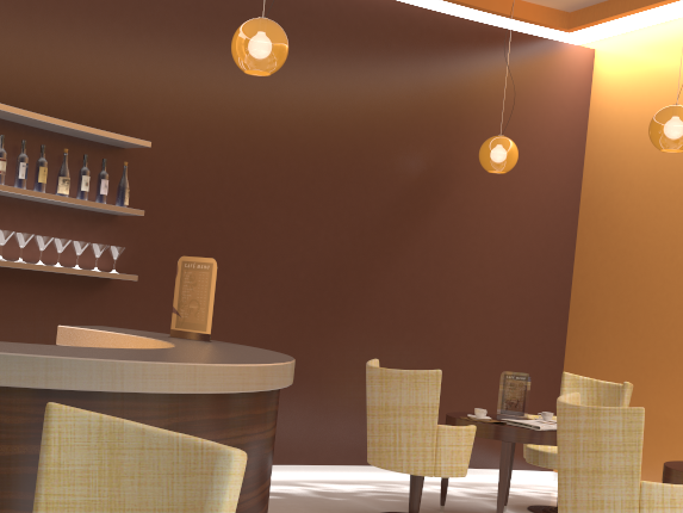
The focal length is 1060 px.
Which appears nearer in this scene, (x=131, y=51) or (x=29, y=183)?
(x=29, y=183)

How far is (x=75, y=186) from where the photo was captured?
21.7 feet

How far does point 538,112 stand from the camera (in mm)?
9282

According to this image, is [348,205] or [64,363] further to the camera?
[348,205]

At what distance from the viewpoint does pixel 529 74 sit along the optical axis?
9241 mm

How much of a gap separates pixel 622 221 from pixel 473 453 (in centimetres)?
228

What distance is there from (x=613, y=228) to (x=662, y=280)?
0.74m

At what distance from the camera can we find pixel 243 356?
4236 millimetres

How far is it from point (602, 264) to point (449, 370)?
158cm

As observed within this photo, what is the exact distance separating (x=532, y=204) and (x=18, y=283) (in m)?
4.70

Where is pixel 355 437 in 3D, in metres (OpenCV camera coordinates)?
(0.11, 1.43, 8.39)

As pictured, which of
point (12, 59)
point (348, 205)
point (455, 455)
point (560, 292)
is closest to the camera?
point (12, 59)

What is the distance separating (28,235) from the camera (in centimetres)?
608

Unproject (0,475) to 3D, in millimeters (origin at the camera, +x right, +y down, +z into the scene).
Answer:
(-1027, 660, 3087)

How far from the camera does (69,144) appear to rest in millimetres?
6553

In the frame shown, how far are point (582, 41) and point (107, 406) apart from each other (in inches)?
289

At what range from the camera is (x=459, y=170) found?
29.2ft

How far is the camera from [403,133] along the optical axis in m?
8.59

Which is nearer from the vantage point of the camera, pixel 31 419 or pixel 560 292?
pixel 31 419

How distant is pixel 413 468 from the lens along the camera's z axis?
21.6 feet

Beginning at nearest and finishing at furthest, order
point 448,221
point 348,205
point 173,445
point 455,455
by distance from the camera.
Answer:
point 173,445, point 455,455, point 348,205, point 448,221

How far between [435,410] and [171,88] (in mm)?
2801

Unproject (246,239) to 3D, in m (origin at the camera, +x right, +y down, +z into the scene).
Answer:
(-0.70, -0.13, 7.72)
